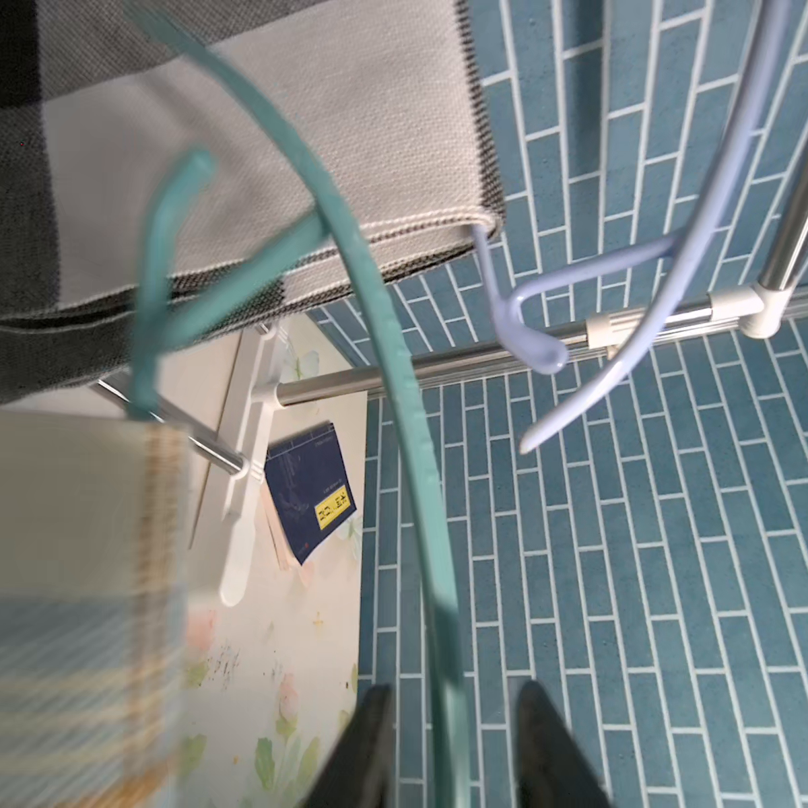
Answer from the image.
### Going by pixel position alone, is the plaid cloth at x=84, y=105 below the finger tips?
No.

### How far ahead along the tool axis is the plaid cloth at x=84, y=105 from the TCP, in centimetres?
That'd be 14.3 cm.

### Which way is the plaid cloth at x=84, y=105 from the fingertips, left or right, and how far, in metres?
Best guess: 0.139 m left.

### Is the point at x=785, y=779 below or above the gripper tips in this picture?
In the picture, the point at x=785, y=779 is below the gripper tips.

